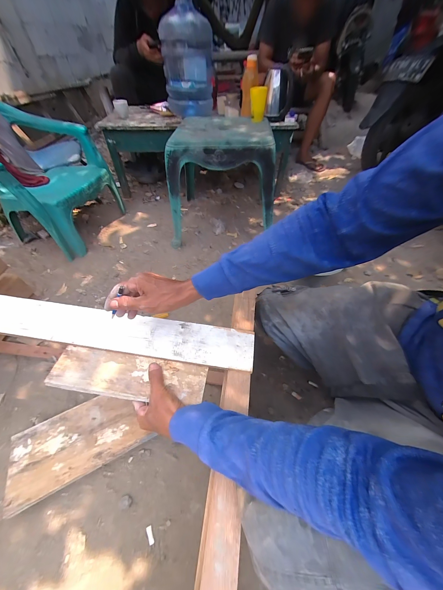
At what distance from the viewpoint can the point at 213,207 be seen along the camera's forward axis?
4.355 feet

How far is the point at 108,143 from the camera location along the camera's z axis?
3.692 feet

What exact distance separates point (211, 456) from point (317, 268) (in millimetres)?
319

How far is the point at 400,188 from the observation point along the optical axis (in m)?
0.25

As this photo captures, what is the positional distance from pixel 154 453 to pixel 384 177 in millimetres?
735

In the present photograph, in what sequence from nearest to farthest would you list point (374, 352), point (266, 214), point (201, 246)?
point (374, 352) < point (266, 214) < point (201, 246)

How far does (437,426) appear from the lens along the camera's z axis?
0.34 metres

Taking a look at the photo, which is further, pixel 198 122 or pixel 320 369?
pixel 198 122

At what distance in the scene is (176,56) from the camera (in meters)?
0.97

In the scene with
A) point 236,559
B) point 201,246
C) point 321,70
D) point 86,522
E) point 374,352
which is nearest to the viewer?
point 236,559

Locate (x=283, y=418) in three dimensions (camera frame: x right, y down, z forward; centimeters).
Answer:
(17.4, 34.9, 62.8)

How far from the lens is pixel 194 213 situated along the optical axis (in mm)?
1270

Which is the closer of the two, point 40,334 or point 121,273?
point 40,334

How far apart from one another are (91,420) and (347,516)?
24.38 inches

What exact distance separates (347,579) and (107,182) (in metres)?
1.37

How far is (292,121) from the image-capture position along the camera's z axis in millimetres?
1128

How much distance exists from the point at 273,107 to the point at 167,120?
0.55m

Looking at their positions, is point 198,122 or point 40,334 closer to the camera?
point 40,334

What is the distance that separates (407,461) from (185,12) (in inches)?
54.42

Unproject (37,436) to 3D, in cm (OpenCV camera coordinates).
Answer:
(-47.1, 36.2, 57.1)

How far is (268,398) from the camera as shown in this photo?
66.2 cm

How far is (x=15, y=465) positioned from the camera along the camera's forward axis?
531 mm

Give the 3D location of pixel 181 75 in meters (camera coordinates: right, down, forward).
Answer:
(-0.193, -1.068, 1.086)
